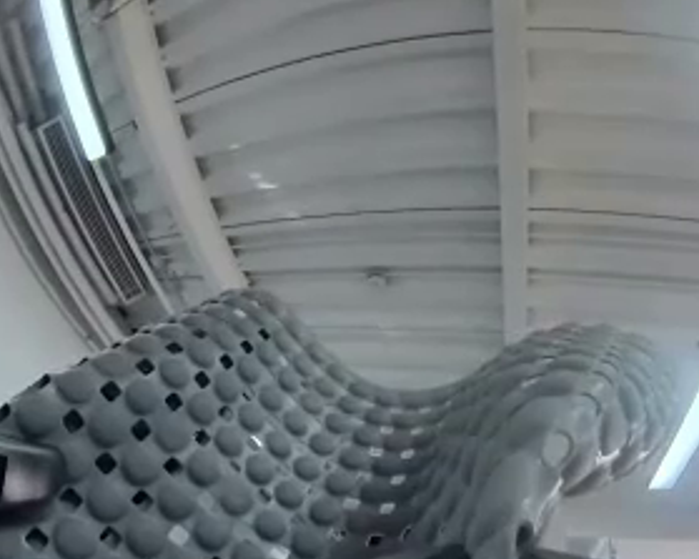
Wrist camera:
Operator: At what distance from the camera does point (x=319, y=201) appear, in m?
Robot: 1.91 m.
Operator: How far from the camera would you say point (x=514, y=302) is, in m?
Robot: 1.58 m.
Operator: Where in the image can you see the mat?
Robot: (x=249, y=442)
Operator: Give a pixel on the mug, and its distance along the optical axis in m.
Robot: Not in this picture.
